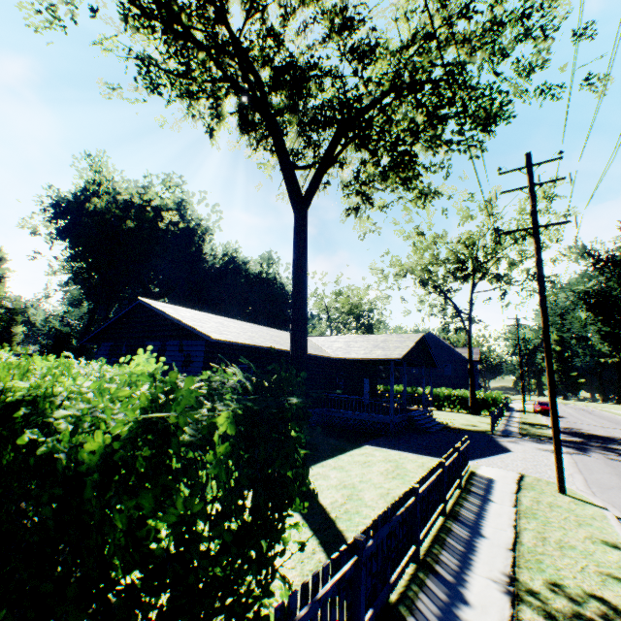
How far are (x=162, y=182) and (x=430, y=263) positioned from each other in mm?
39949

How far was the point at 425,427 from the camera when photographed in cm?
1995

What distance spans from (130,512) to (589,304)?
75589 mm

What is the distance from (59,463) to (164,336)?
14134mm

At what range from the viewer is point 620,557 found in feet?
19.8

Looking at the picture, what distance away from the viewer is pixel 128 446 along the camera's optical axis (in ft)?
7.22

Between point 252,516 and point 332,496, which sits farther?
point 332,496

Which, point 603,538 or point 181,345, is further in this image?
point 181,345

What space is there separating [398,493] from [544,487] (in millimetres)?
5092

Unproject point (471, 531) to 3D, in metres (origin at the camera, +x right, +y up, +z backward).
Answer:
(3.51, -4.82, -6.78)

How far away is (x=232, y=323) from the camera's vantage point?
63.2ft

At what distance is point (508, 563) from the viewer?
563cm

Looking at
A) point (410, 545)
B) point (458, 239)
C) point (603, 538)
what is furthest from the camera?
point (458, 239)

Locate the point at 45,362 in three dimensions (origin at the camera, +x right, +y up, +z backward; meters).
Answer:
(-5.70, -1.11, -6.66)

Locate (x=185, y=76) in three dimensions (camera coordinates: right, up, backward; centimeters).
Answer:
(-628, 1180, -1564)

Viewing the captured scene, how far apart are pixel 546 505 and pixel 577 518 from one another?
2.68 feet

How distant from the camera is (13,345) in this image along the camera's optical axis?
63.6 meters

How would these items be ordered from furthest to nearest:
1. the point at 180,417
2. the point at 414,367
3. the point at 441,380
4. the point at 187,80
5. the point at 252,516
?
the point at 441,380, the point at 414,367, the point at 187,80, the point at 252,516, the point at 180,417

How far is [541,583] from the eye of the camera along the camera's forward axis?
5086 millimetres

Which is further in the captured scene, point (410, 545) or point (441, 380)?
point (441, 380)

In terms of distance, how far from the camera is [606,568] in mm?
5637

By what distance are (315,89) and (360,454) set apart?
58.9ft

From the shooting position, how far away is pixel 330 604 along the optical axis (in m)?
3.32
